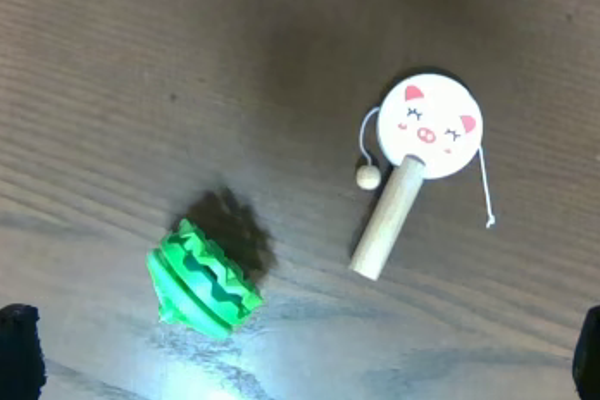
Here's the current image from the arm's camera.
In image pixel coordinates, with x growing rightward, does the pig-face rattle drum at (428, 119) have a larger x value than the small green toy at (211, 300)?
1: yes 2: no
1: yes
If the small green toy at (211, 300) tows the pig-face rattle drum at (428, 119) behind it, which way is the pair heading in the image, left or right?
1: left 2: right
1: left
